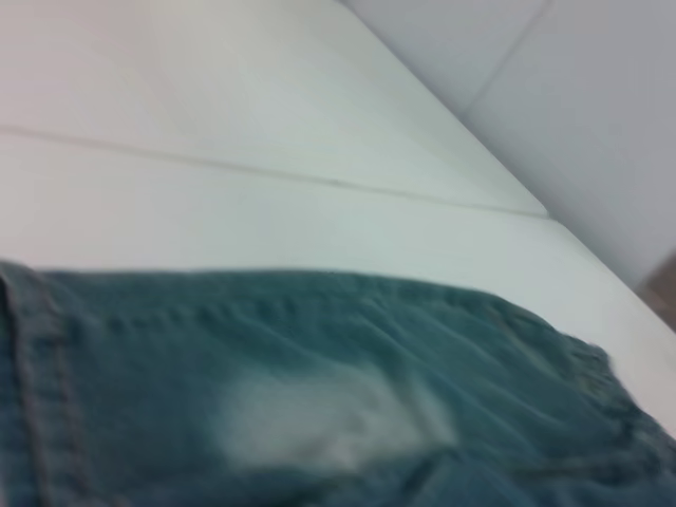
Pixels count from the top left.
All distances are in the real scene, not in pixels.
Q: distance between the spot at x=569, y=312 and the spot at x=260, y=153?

Looks like 372 millimeters.

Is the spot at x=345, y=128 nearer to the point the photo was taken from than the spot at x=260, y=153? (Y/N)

N

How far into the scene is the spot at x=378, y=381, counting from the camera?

It's 396 millimeters away.

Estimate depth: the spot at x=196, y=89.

Maybe 584 millimeters.

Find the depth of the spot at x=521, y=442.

Somewhere near 429 millimeters.

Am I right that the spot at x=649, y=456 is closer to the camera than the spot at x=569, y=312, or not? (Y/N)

Y

